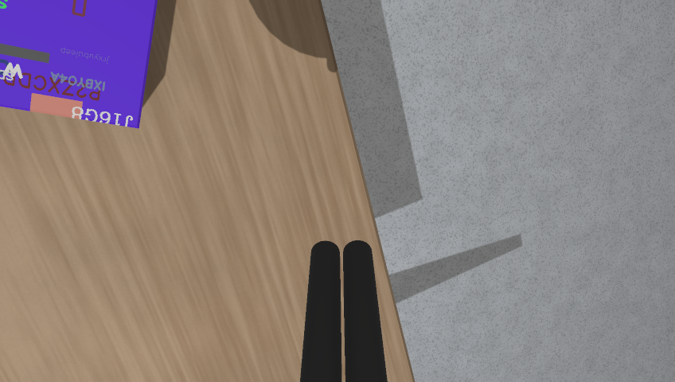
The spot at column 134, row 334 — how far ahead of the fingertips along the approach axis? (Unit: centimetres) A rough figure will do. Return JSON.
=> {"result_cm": 8}
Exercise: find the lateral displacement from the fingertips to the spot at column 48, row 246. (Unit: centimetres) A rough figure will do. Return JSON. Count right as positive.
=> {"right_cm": -11}
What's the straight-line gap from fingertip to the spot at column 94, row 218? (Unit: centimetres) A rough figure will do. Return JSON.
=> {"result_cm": 13}
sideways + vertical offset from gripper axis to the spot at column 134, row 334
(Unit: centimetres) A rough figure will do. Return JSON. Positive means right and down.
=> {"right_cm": -9, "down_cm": 8}
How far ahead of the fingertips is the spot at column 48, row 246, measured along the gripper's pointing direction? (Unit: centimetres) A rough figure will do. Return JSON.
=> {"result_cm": 7}
